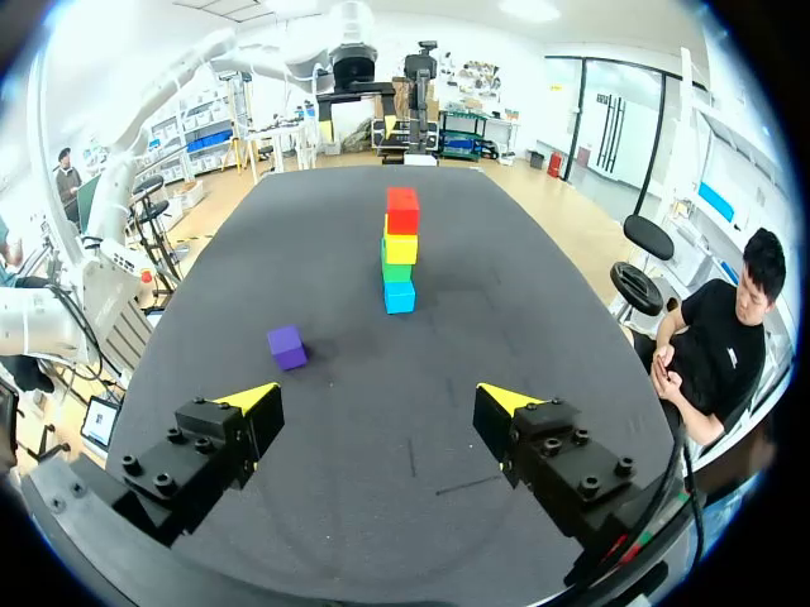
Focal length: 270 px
Is the red cube at pixel (x=403, y=202) narrow enough for a parallel gripper with a 5.8 cm stroke?
Yes
If the red cube at pixel (x=403, y=202) were slid to the purple cube at pixel (x=287, y=353), which way would it move in the image, down or up?
Down
